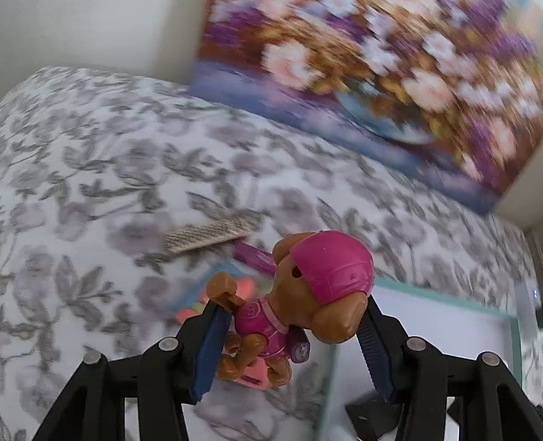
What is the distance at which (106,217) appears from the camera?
24.9cm

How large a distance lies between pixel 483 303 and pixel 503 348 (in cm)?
8.3

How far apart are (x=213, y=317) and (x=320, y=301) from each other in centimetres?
4.0

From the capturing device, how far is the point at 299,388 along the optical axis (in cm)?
19.6

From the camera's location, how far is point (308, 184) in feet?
1.107

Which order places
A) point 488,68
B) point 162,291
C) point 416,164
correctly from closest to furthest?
point 162,291 → point 488,68 → point 416,164

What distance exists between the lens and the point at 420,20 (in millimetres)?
242

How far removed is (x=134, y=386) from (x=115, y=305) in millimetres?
171

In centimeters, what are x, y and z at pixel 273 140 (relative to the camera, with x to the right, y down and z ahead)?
(0.3, -11.6, 37.5)

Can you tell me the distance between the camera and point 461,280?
302 millimetres

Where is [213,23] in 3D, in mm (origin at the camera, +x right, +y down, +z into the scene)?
(-93, -299, 319)

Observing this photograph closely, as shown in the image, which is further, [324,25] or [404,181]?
[404,181]

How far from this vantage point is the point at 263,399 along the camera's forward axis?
0.610 feet

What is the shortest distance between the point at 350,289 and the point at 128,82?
1.719ft

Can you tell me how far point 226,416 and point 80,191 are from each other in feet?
0.934

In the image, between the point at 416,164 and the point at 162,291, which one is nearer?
the point at 162,291

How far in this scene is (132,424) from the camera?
14.7 cm

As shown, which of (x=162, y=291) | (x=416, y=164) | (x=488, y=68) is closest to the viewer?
(x=162, y=291)

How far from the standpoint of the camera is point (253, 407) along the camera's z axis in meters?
0.180

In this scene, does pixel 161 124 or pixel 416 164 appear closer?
pixel 161 124

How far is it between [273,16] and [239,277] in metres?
0.346

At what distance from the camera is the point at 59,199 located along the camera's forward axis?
0.805 ft

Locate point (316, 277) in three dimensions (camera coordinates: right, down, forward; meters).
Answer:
(0.015, 0.019, 0.088)
